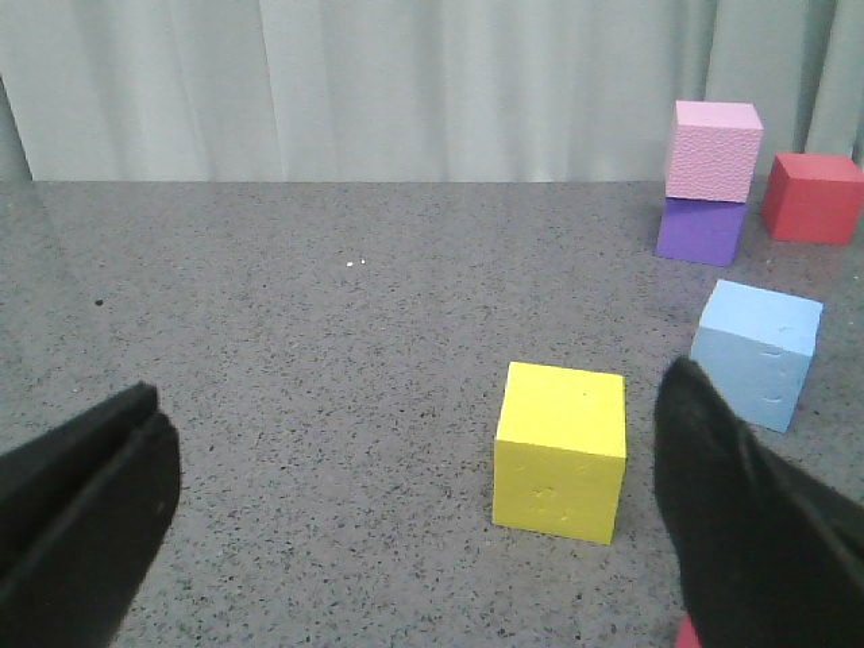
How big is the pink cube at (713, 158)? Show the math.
Actual size ≈ 7.7 cm
Endpoints: (711, 199), (717, 103)
Size in pixels = √((717 − 711)² + (199 − 103)²) = 96 px
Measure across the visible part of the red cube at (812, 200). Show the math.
Actual size ≈ 7.7 cm
Endpoints: (810, 242), (816, 154)
Size in pixels = √((816 − 810)² + (242 − 154)²) = 88 px
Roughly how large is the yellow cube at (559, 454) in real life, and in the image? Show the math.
Actual size ≈ 8.3 cm
Endpoints: (548, 532), (572, 369)
Size in pixels = √((572 − 548)² + (532 − 369)²) = 165 px
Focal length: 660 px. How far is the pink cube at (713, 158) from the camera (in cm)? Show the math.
Depth = focal length × actual size ÷ size in pixels = 660 × 7.7 ÷ 96 = 52.9 cm
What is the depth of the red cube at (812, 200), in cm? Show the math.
Depth = focal length × actual size ÷ size in pixels = 660 × 7.7 ÷ 88 = 57.8 cm
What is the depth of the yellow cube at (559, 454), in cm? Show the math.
Depth = focal length × actual size ÷ size in pixels = 660 × 8.3 ÷ 165 = 33.2 cm
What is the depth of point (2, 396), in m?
0.443
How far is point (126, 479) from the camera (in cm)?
8.0
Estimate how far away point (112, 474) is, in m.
0.077
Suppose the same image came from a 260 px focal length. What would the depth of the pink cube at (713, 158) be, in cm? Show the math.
Depth = focal length × actual size ÷ size in pixels = 260 × 7.7 ÷ 96 = 20.9 cm
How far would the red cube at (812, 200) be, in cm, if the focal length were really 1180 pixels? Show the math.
Depth = focal length × actual size ÷ size in pixels = 1180 × 7.7 ÷ 88 = 103.2 cm
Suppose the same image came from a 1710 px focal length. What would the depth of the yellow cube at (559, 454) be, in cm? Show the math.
Depth = focal length × actual size ÷ size in pixels = 1710 × 8.3 ÷ 165 = 86.0 cm
